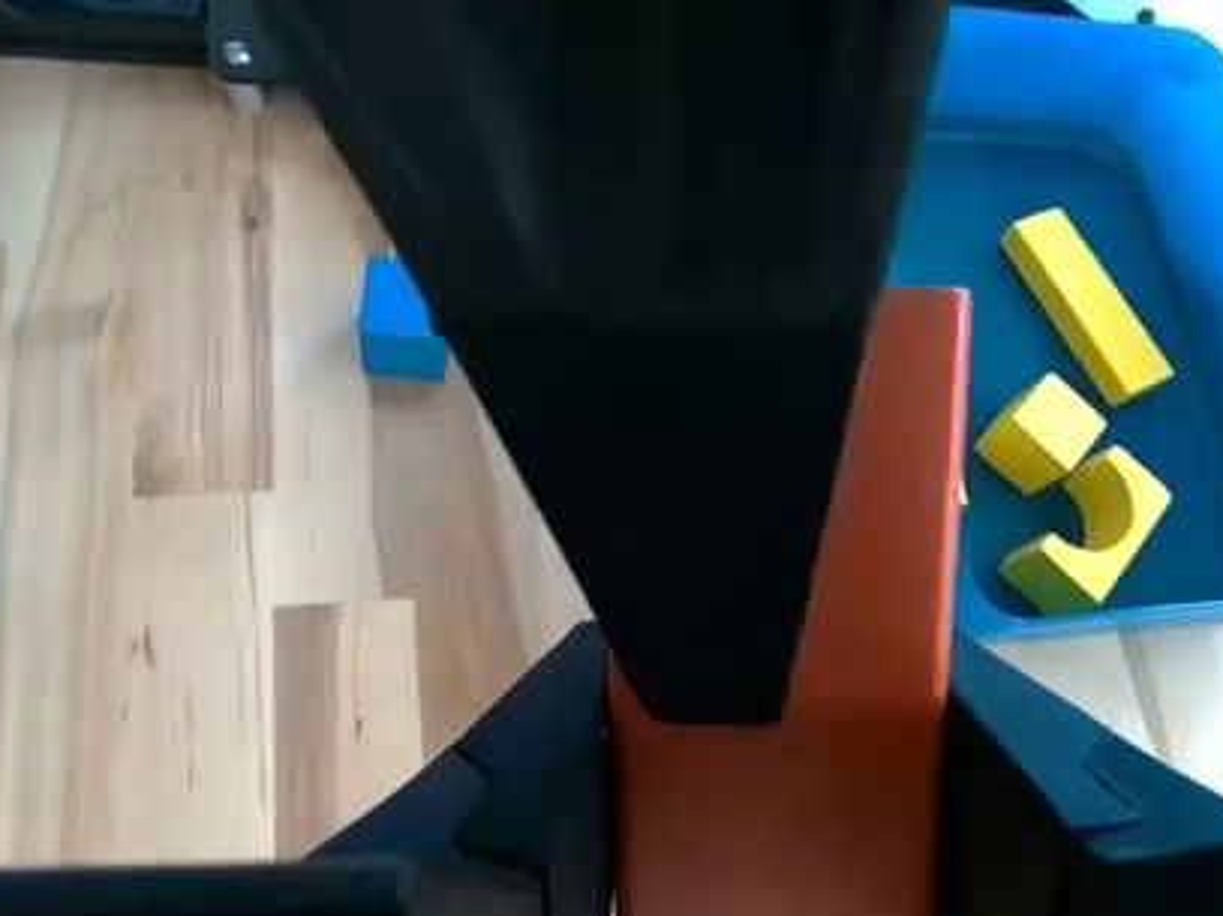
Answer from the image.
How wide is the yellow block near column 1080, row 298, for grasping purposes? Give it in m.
Something like 0.032m.
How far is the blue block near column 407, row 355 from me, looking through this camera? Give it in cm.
It's about 33.8cm away.
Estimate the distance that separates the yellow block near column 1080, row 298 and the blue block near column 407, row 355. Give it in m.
The distance is about 0.281m.
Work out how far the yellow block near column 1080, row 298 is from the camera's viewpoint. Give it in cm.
I'd estimate 41.6cm.
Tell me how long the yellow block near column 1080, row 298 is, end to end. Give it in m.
0.089m end to end.
